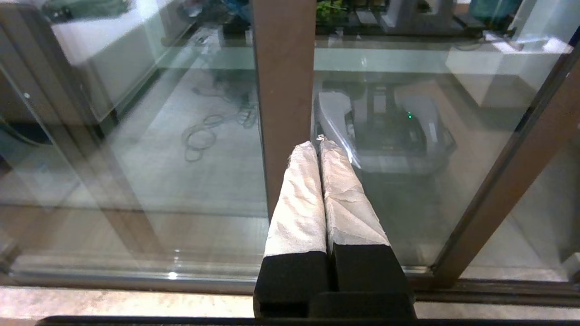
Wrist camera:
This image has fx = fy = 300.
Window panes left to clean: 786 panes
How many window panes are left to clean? 786 panes
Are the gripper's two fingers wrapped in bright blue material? No, the wrapping is whitish.
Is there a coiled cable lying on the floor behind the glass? Yes, a coiled cable lies on the floor behind the glass.
Give the depth of the brown stile at (283, 91) relative to the camera. 31.1 centimetres.
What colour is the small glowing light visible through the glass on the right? The small glowing light is green.
